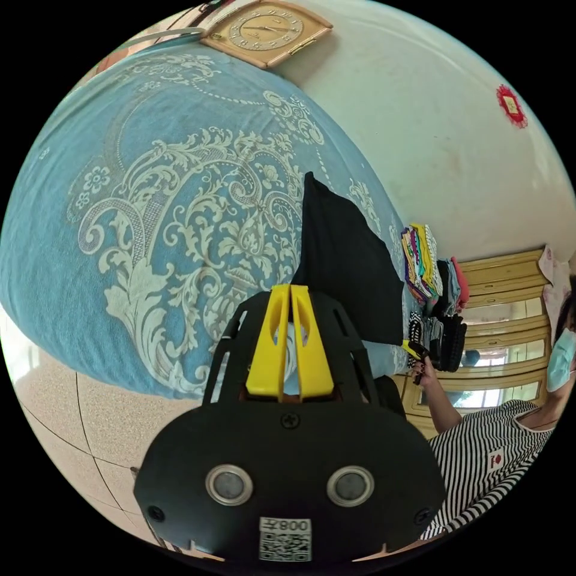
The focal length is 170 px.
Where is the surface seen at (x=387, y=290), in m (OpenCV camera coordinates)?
(0.496, -0.012, 0.777)

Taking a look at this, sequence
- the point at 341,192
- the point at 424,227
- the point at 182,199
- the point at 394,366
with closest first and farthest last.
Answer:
the point at 182,199 < the point at 341,192 < the point at 394,366 < the point at 424,227

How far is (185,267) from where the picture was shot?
22.7 cm

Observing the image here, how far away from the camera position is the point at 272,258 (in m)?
0.339

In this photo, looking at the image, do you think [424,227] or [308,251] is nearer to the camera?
[308,251]

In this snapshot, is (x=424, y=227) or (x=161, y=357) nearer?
(x=161, y=357)

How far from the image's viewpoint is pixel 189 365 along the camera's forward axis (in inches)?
8.30

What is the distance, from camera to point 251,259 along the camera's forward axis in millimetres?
307

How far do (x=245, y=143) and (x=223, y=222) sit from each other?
0.826 feet

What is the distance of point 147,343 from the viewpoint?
0.578ft

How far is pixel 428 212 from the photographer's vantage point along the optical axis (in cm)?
121.3

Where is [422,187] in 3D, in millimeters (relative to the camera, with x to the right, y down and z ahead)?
(1131, -896, 996)

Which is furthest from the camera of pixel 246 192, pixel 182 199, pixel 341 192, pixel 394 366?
pixel 394 366

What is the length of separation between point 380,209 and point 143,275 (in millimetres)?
1214

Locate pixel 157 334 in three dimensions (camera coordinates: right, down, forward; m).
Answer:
(-0.184, 0.058, 0.188)

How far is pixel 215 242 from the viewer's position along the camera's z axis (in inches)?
10.39

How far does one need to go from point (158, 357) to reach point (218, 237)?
0.697ft

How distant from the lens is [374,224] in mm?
818

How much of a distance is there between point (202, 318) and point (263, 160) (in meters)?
0.399

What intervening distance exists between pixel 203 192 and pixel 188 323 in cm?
22.9

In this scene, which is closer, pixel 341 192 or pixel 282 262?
pixel 282 262

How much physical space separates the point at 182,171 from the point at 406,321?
4.720 feet

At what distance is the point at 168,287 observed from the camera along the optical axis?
207 millimetres
